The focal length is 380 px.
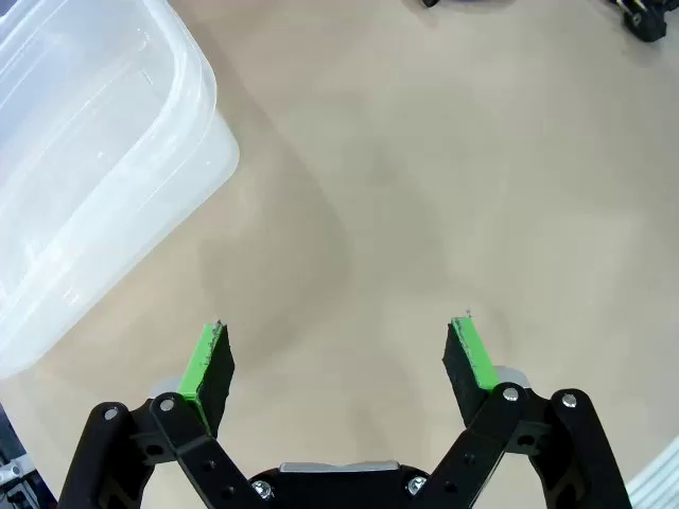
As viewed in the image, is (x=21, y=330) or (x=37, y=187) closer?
(x=21, y=330)

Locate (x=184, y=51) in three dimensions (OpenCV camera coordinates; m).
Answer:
(-0.064, -0.087, 0.135)

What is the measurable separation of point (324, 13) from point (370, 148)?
0.119 m

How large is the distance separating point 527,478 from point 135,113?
15.78 inches

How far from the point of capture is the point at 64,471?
26.9 centimetres

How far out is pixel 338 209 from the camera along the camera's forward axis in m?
0.245

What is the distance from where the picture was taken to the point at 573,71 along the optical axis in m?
0.228

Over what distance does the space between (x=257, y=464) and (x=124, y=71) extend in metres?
0.324

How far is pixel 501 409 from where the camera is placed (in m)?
0.091

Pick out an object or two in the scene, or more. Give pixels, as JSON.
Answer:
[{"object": "clear box", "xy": [94, 159]}]

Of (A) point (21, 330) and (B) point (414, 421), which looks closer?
(A) point (21, 330)

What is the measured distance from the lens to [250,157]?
253mm

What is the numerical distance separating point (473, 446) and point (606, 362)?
215 millimetres

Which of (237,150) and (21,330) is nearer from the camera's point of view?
(21,330)

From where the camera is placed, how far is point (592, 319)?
0.734 ft

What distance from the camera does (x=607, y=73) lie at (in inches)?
8.83

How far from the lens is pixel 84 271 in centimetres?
18.3

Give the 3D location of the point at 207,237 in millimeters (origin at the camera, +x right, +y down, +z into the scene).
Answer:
(-91, -16, 255)
